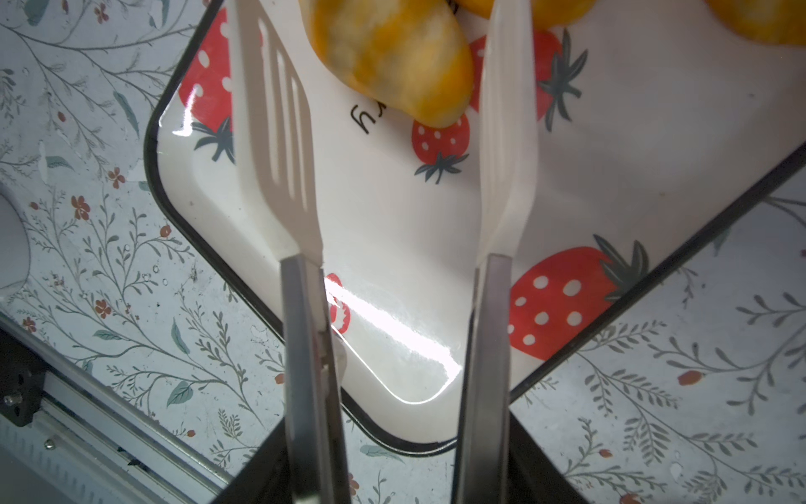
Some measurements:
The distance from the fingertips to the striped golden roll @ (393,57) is 0.132m.
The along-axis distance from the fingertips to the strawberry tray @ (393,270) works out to 0.087m.
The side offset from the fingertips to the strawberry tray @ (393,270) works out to 0.005m left.
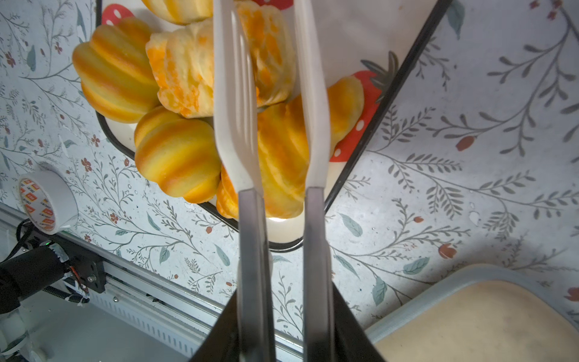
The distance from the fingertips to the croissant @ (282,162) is 0.071m.
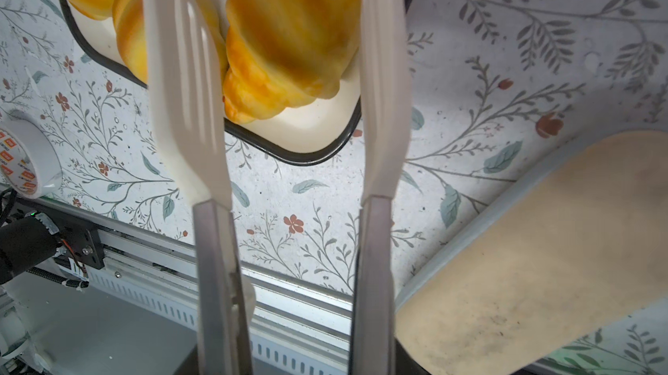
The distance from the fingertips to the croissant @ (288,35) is 0.127m.
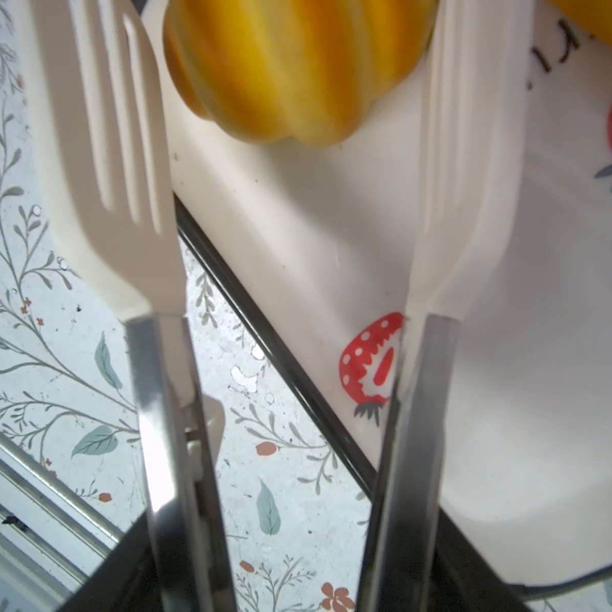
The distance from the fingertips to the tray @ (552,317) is 0.111m.
